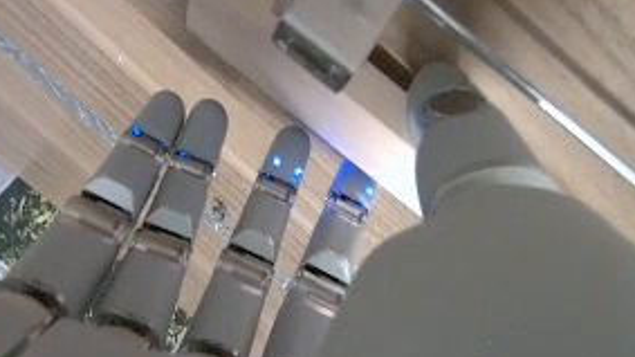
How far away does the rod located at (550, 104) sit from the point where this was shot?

5.4 in

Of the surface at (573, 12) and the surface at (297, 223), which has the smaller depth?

The surface at (573, 12)

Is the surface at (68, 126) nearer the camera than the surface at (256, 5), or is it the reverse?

The surface at (256, 5)

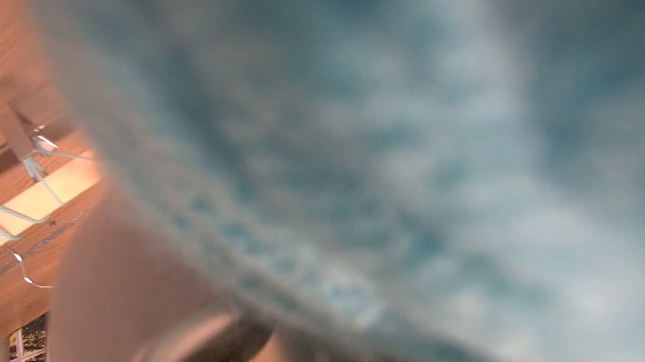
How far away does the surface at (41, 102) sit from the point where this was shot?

10.5 in

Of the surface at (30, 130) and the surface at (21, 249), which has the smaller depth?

The surface at (30, 130)

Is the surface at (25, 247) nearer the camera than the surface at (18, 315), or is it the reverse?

The surface at (25, 247)

